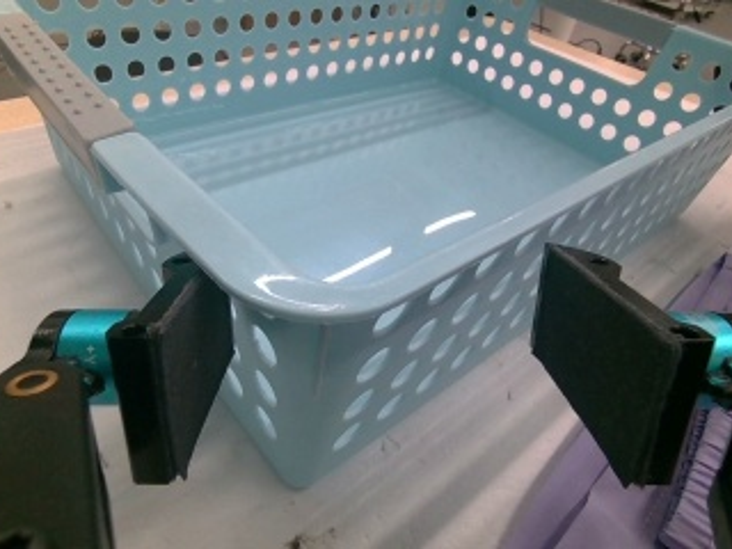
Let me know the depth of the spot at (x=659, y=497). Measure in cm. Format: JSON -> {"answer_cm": 13.8}
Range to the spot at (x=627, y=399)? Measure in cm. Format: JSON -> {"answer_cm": 8.0}
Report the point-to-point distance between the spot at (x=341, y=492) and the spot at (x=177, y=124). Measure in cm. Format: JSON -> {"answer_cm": 20.2}
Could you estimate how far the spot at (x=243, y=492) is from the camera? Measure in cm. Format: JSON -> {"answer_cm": 12.9}
